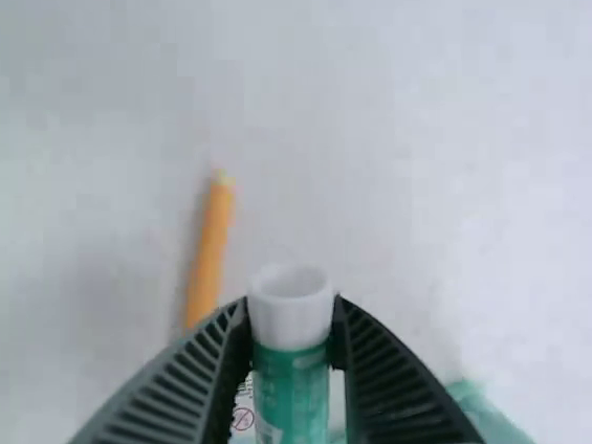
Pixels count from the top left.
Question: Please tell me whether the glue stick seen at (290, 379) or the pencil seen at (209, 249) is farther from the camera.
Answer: the pencil

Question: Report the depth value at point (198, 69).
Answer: 17.2 cm

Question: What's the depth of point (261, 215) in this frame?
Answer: 19.0 cm

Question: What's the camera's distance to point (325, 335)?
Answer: 11.9 cm

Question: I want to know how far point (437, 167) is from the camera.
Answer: 19.5 cm

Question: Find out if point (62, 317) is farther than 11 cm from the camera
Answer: yes

